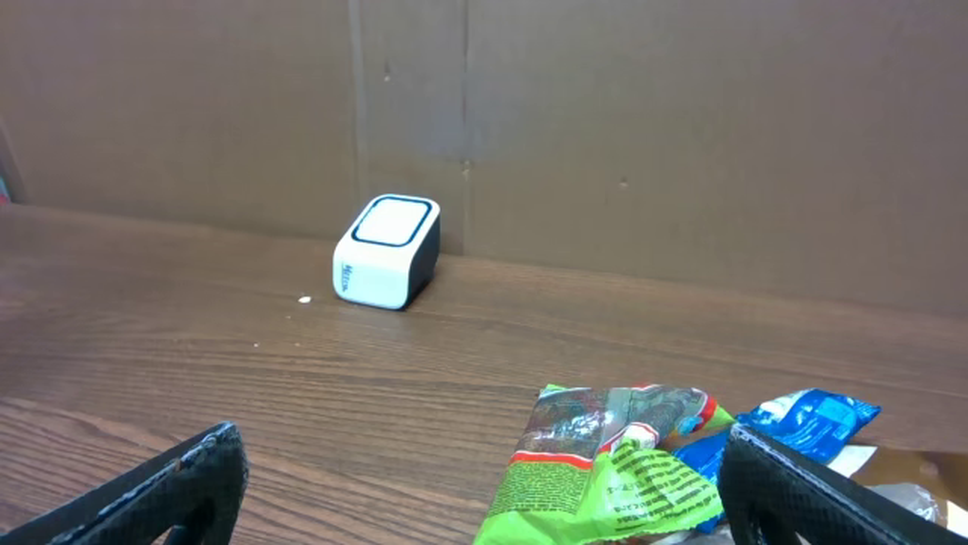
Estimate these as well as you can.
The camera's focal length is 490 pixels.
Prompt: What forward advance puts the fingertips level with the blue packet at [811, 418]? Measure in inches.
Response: 6.6

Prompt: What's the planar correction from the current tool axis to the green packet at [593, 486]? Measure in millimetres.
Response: 57 right, 132 down

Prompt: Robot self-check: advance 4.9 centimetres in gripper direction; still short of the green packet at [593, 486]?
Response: Yes

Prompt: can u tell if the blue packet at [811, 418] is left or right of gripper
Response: right

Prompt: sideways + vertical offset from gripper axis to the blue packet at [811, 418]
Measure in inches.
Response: 8.1 right, 5.5 down

